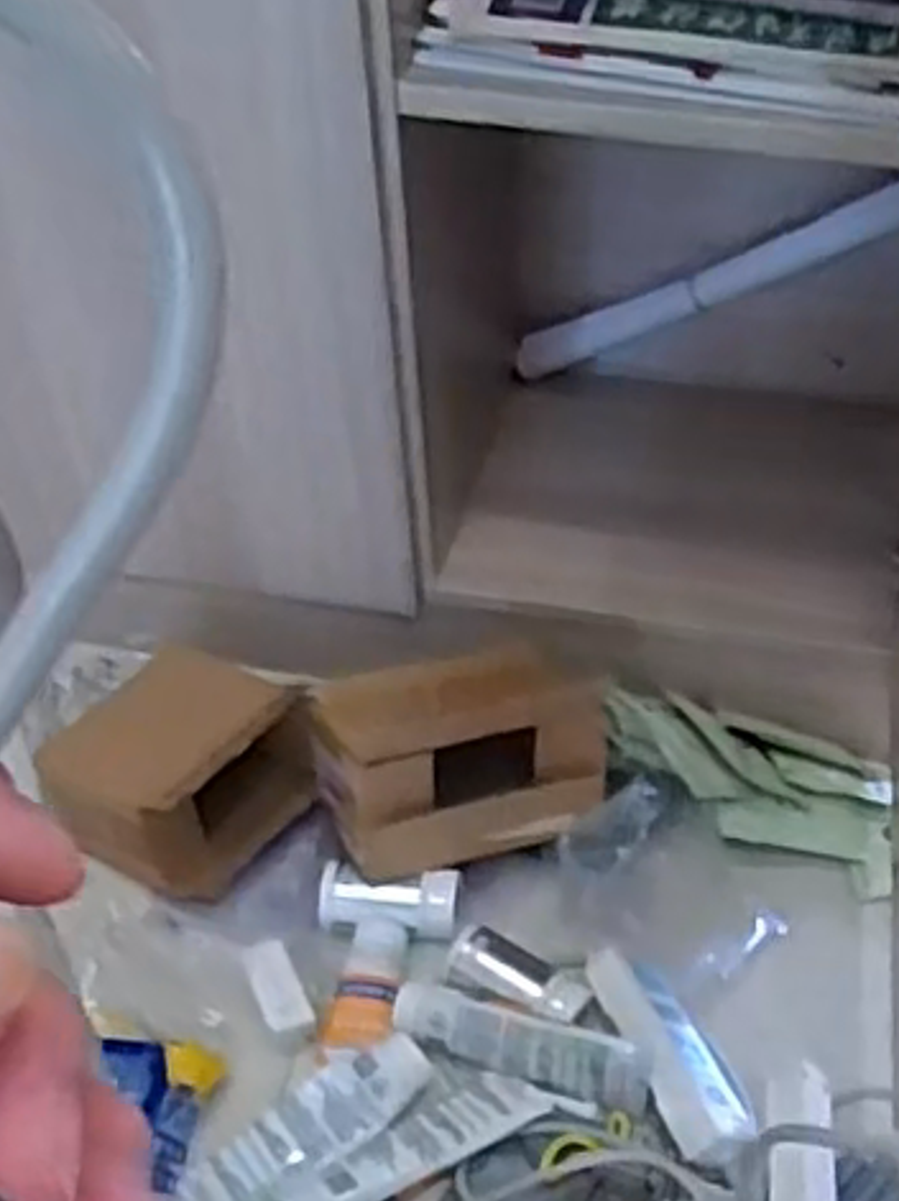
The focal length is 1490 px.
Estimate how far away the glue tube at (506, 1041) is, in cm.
97.3
